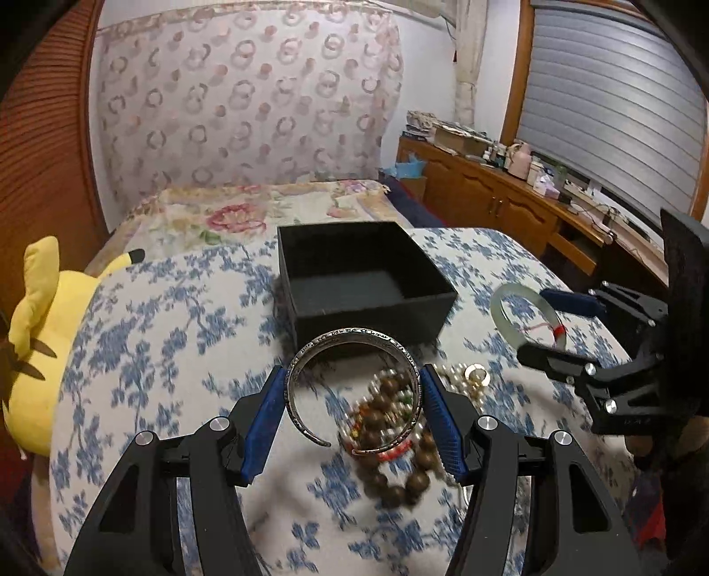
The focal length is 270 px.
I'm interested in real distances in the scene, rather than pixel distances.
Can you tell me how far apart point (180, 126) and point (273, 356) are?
2021 mm

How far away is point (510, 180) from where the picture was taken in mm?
1260

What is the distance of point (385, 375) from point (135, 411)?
0.667 feet

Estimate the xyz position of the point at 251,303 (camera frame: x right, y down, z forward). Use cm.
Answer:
(-10.0, 0.2, 25.2)

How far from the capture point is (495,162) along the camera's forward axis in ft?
5.032

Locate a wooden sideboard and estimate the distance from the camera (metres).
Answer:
(510,208), 1.266 metres

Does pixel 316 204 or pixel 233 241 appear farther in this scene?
pixel 316 204

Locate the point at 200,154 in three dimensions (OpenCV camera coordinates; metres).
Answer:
(-1.097, -1.055, 1.517)

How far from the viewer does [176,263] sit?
284 mm

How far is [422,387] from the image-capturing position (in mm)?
108

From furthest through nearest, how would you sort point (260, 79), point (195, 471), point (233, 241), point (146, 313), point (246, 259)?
point (260, 79), point (233, 241), point (246, 259), point (146, 313), point (195, 471)

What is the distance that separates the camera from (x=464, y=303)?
0.951 feet

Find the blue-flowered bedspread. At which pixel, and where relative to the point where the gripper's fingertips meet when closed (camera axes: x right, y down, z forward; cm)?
[155, 355], offset (-17.3, 1.2, 5.8)

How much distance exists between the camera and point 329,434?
168mm

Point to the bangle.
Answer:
(499, 310)

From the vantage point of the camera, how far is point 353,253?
0.963 feet

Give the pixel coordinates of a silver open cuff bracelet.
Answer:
(350,332)

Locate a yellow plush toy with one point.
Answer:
(40, 319)

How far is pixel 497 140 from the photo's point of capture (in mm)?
1582

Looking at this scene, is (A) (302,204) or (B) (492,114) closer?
(A) (302,204)

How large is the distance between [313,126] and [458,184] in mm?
1139

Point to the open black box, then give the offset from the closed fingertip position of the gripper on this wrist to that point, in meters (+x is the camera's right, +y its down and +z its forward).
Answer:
(368,315), offset (0.010, -0.026, 0.055)

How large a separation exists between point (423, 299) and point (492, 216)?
4.965 feet
